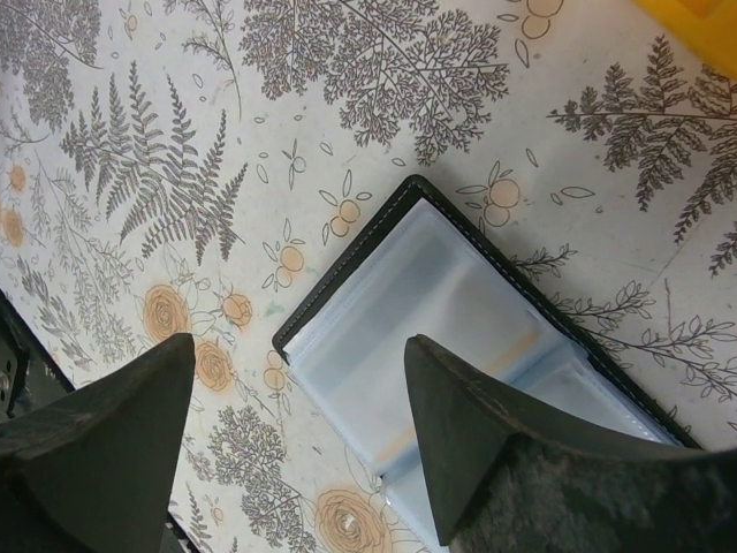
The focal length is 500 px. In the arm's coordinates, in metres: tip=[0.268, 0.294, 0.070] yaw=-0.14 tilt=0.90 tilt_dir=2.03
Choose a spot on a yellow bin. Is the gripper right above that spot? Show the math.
Yellow bin: pixel (732, 29)
Where the gripper would land: (387, 308)
Gap right in the picture ≈ 0.094 m
Gap up in the picture ≈ 0.078 m
Picture right, in the arm's axes = (cos(yaw), sin(yaw)) = (cos(-0.14), sin(-0.14)) = (0.990, -0.140)
Picture up, in the arm's axes = (-sin(yaw), cos(yaw)) = (0.140, 0.990)
Move = gap right × picture right + gap up × picture up = 0.094 × (0.990, -0.140) + 0.078 × (0.140, 0.990) = (0.104, 0.064) m
New position = tip + move = (0.268, 0.294) + (0.104, 0.064) = (0.372, 0.358) m
Length of the move = √(0.104² + 0.064²) = 0.122 m
Lined up (within 0.02 m)? 0.122 ≥ 0.02, so no
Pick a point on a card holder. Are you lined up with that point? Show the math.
Card holder: pixel (420, 279)
Where the gripper would land: (387, 308)
Gap right in the picture ≈ 0.014 m
Gap up in the picture ≈ 0.013 m
Picture right, in the arm's axes = (cos(yaw), sin(yaw)) = (cos(-0.14), sin(-0.14)) = (0.990, -0.140)
Picture up, in the arm's axes = (-sin(yaw), cos(yaw)) = (0.140, 0.990)
Move = gap right × picture right + gap up × picture up = 0.014 × (0.990, -0.140) + 0.013 × (0.140, 0.990) = (0.016, 0.011) m
New position = tip + move = (0.268, 0.294) + (0.016, 0.011) = (0.284, 0.305) m
Length of the move = √(0.016² + 0.011²) = 0.019 m
Lined up (within 0.02 m)? 0.019 < 0.02, so yes
